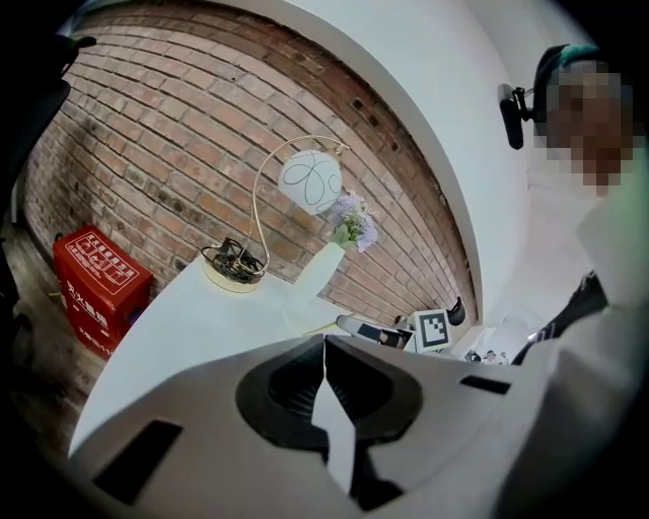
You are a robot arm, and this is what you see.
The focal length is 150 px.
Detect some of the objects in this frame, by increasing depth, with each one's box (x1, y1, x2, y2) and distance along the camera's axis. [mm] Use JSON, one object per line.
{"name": "table lamp", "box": [202, 135, 350, 293], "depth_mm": 251}
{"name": "purple flower bouquet", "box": [331, 193, 377, 252], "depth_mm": 339}
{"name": "white vase", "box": [291, 242, 345, 306], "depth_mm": 400}

